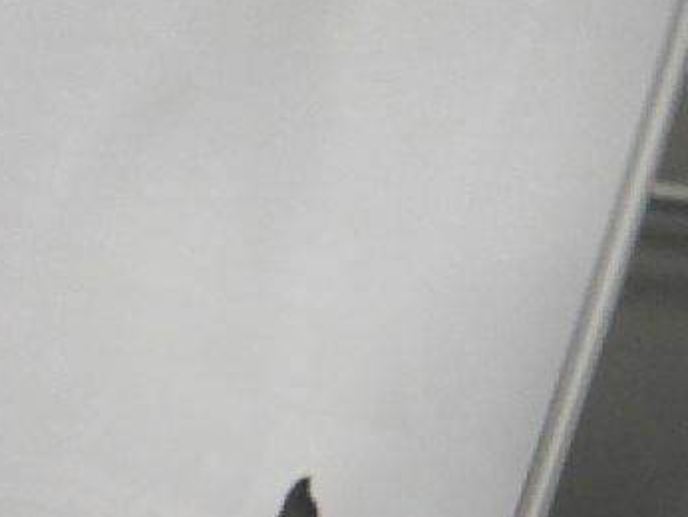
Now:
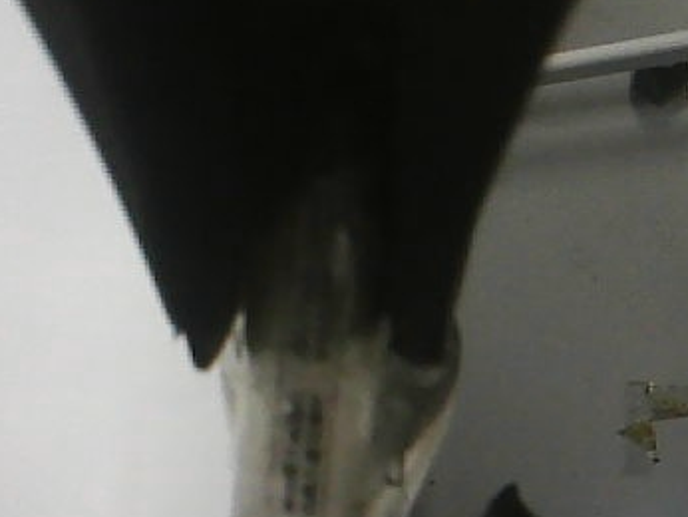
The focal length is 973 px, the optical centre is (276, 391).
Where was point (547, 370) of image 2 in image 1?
[671, 509]
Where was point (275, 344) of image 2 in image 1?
moved
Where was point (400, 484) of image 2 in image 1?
moved
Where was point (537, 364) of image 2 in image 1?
[662, 500]
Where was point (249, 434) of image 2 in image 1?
moved
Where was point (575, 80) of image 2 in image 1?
out of view
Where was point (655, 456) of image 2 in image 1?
out of view
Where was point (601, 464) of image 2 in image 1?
out of view
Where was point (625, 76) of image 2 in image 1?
out of view
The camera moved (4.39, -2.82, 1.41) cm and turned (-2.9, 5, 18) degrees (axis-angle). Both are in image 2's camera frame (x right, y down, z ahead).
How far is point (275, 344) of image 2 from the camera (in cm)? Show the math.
Same point in image 1: it moved, so can't triangulate
Depth ≈ 9.7 cm
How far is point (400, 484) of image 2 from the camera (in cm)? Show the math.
Same point in image 1: it moved, so can't triangulate
Depth ≈ 11.2 cm
